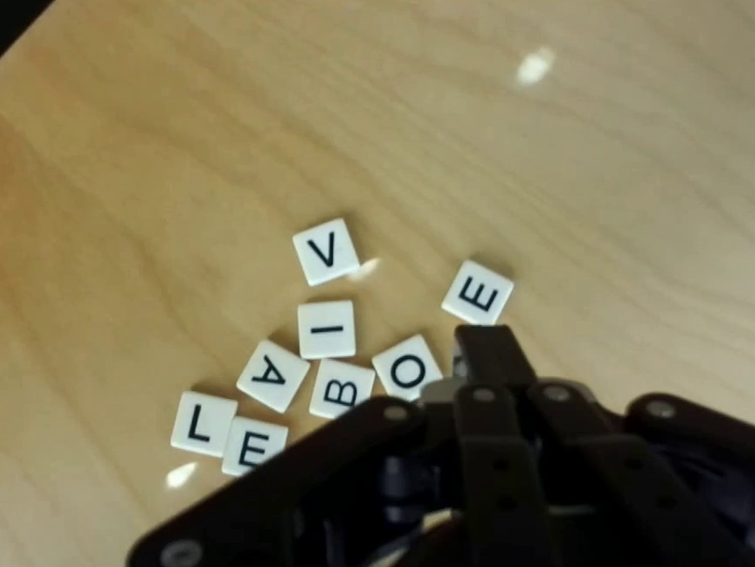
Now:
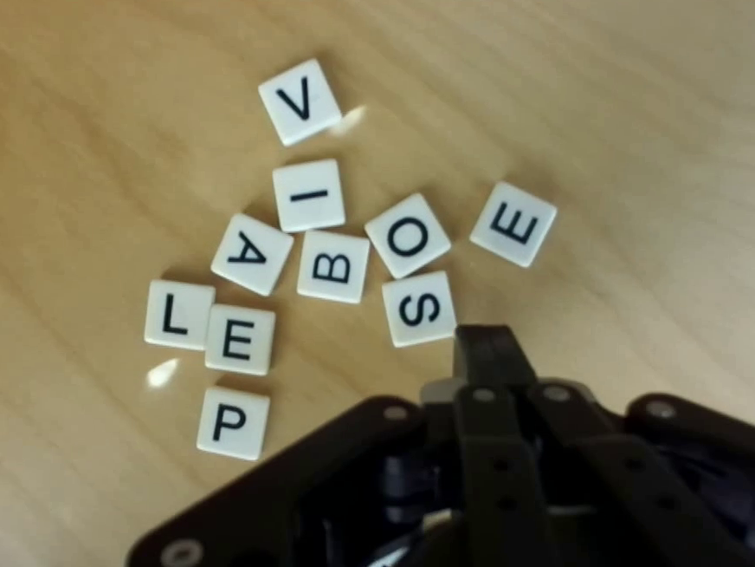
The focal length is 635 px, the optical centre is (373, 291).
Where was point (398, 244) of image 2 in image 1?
[399, 377]
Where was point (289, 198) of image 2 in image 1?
[310, 330]
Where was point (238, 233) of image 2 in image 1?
[263, 356]
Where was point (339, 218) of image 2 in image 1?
[351, 350]
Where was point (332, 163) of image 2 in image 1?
[349, 303]
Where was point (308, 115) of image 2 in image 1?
[332, 263]
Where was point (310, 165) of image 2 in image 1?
[330, 303]
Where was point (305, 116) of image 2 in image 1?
[329, 263]
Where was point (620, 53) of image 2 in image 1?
[591, 234]
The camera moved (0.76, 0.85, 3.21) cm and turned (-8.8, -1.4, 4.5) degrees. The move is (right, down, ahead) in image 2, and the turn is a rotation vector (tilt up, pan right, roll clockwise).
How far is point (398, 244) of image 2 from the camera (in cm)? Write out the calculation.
In image 1: (399, 377)
Lens distortion: small
Without the rotation = (399, 377) rotated by (8.8, 1.4, -4.5) degrees = (417, 276)
Disparity in y = 276 - 244 = 32 px
Pixels from centre = 276 - 291 = -15 px
Depth = (focal length * move down - pixels from centre * move ahead) / disparity = (635 * 0.85 - (-15) * 3.21) / 32 = (539.75 - (-48.15)) / 32 = 587.9 / 32 = 18.4 cm
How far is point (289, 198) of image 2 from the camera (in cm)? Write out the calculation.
In image 1: (310, 330)
Lens distortion: small
Without the rotation = (310, 330) rotated by (8.8, 1.4, -4.5) degrees = (325, 237)
Disparity in y = 237 - 198 = 39 px
Pixels from centre = 237 - 291 = -54 px
Depth = (focal length * move down - pixels from centre * move ahead) / disparity = (635 * 0.85 - (-54) * 3.21) / 39 = (539.75 - (-173.34)) / 39 = 713.09 / 39 = 18.3 cm
